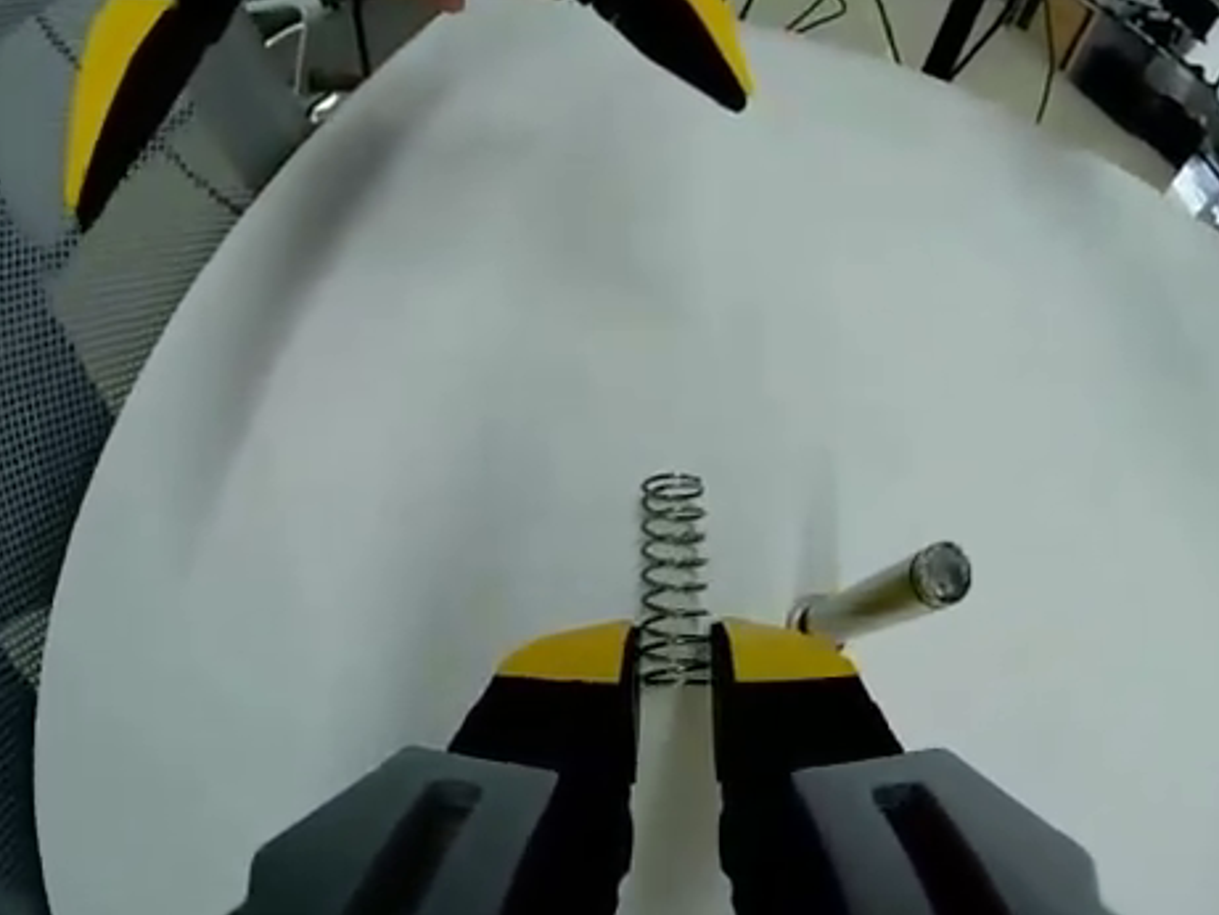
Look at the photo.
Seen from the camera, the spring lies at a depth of 13cm.
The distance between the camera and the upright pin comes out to 9cm.
